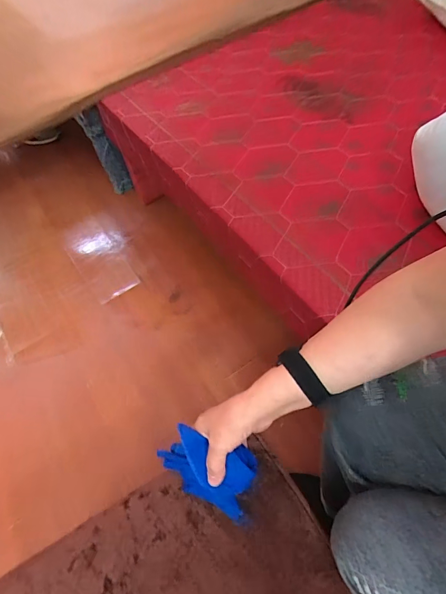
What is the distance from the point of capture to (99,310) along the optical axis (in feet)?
3.42

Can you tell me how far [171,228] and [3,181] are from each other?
26.01 inches

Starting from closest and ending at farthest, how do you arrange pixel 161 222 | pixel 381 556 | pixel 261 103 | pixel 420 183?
pixel 381 556
pixel 420 183
pixel 261 103
pixel 161 222

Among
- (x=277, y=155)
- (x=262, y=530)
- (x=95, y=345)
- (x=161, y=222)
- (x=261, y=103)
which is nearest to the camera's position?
(x=262, y=530)

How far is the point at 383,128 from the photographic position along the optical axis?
0.82 meters

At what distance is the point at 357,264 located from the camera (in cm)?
62.7

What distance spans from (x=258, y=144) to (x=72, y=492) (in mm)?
827

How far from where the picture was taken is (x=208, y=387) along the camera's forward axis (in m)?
0.92

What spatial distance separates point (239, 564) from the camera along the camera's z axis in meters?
0.41

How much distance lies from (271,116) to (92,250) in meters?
0.66

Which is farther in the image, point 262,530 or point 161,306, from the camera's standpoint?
point 161,306

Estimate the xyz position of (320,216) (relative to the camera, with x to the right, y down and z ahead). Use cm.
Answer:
(17.8, -14.8, 69.3)

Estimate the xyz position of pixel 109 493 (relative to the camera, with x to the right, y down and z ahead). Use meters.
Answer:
(-0.237, 0.411, 0.783)

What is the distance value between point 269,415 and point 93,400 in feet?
1.99

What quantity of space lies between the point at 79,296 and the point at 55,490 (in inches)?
20.48

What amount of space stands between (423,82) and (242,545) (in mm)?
988

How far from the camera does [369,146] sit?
0.79m

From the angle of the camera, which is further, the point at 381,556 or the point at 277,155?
the point at 277,155

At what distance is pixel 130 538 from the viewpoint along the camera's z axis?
1.398 ft

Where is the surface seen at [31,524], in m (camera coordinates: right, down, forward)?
(-0.390, 0.463, 0.765)

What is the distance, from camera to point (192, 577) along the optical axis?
0.40m

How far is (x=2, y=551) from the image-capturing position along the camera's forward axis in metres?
0.75

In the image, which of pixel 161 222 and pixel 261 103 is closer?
pixel 261 103
